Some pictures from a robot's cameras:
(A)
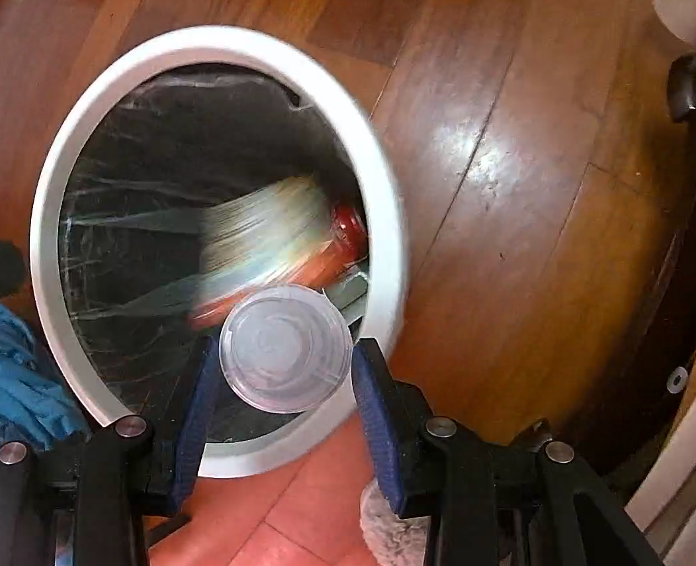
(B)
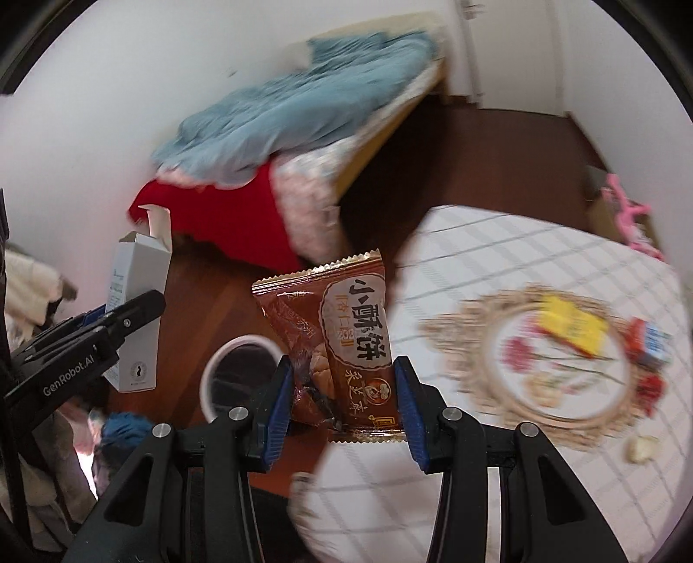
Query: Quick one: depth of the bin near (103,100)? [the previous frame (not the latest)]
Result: 195 mm
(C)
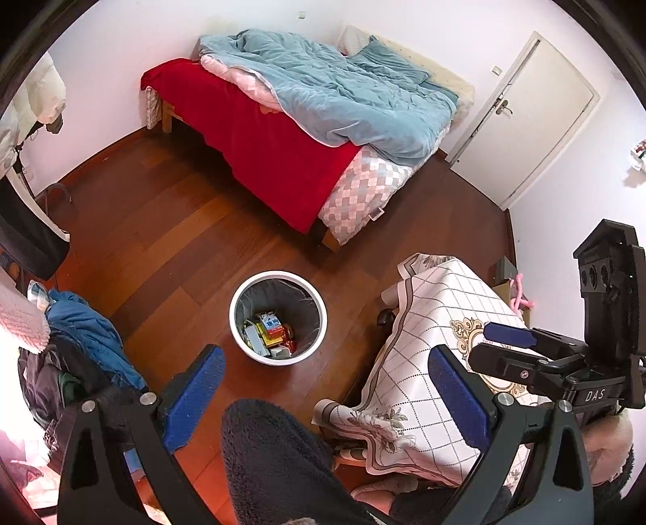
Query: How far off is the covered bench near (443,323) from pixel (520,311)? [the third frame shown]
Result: 1072 mm
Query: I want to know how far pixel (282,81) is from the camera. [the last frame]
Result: 681 mm
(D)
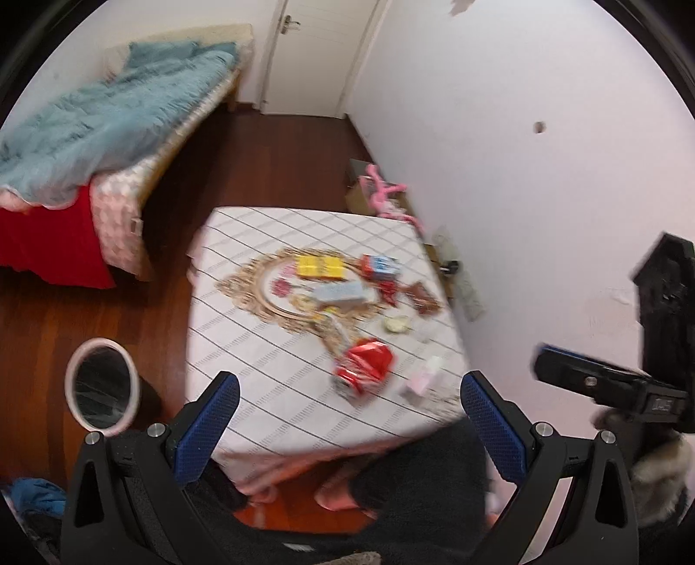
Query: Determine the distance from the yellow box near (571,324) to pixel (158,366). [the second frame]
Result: 1439 mm
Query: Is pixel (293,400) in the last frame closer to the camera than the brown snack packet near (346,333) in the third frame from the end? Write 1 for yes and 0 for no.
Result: 0
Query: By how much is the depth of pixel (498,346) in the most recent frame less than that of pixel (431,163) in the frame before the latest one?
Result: 1251 mm
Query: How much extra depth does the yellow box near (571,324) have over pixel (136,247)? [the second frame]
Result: 78 mm
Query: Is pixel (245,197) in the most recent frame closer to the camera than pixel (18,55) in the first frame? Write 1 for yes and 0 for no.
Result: 0
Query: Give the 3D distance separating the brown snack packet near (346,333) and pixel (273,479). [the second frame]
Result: 767 mm
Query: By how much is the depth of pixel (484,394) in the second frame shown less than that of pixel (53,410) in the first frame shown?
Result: 212 mm
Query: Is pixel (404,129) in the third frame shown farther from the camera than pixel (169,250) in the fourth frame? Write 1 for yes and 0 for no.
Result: 0
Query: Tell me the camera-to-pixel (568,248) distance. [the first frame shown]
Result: 374 mm
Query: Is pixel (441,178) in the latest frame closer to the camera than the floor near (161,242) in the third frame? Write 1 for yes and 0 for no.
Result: 0
